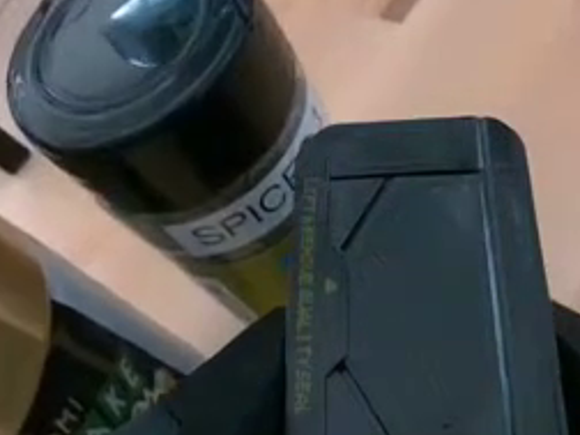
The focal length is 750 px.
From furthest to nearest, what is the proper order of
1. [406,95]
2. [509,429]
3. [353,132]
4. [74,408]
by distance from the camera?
[406,95]
[74,408]
[353,132]
[509,429]

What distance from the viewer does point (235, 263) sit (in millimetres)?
134

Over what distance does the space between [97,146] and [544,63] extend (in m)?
0.147

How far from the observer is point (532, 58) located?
213 millimetres

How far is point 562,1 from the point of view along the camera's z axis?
21.8 cm

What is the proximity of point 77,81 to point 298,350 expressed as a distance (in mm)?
57

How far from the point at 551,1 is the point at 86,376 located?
17.4 cm

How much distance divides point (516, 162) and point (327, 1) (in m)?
0.175

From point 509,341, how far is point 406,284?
13 mm

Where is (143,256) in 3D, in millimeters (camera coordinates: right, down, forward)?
(-44, 12, 232)

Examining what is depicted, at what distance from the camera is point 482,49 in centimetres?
22.1

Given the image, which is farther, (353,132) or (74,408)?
(74,408)

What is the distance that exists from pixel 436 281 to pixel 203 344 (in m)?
0.134

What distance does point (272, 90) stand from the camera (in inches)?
4.68

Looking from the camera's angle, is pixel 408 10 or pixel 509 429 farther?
pixel 408 10

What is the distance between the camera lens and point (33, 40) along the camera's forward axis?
0.124m

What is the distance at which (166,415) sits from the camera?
0.072 m

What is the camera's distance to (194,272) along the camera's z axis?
0.139m

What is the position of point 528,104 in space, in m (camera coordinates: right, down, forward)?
(0.067, -0.032, 0.206)

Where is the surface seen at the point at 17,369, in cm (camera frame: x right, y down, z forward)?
(-3.9, 2.2, 11.1)

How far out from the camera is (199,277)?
141 mm

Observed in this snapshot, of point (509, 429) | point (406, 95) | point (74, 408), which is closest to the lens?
point (509, 429)

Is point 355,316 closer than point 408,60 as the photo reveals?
Yes
